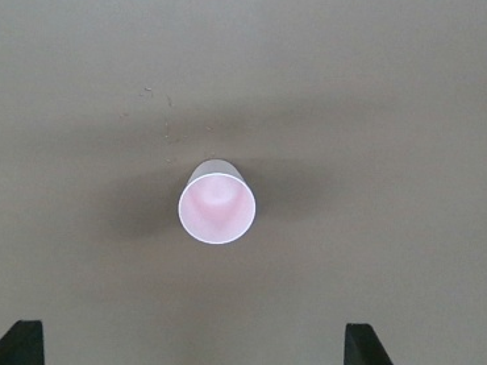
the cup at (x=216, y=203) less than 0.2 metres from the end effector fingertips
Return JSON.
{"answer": false}
